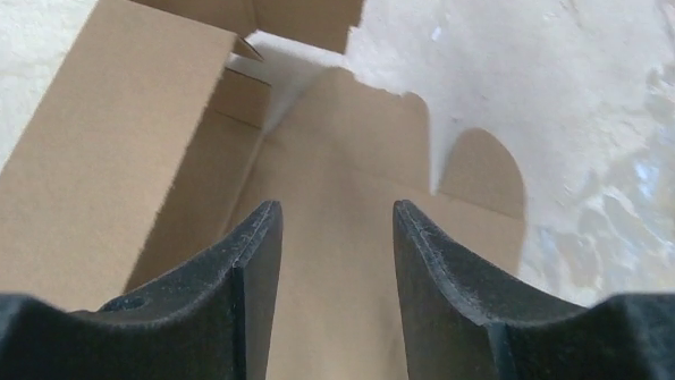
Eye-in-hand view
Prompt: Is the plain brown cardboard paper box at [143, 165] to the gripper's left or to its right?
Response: left

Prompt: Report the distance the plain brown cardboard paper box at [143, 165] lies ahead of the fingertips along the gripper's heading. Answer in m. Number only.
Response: 0.008

